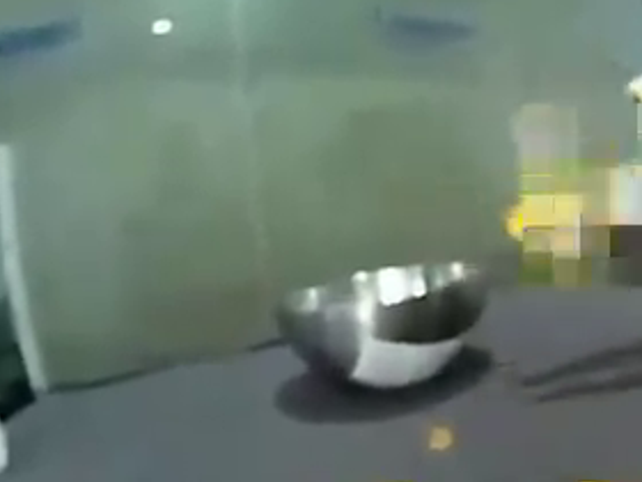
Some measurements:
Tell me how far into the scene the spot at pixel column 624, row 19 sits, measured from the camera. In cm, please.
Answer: 115.2 centimeters
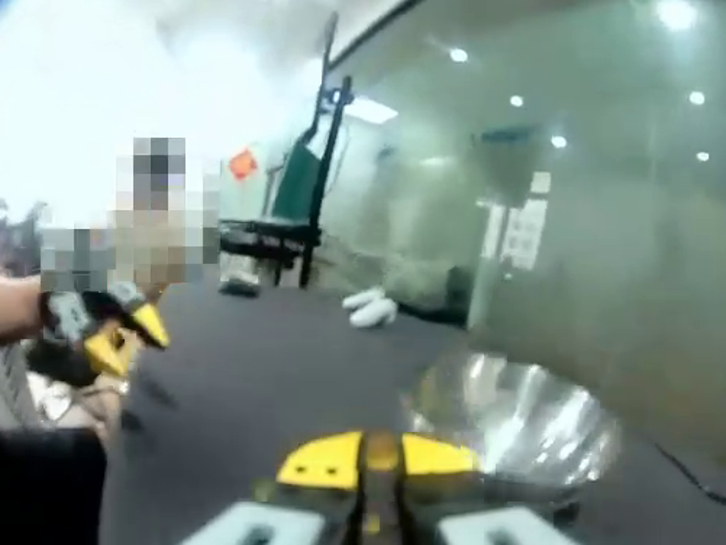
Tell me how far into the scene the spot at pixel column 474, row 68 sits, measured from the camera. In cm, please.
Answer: 79.4 centimeters
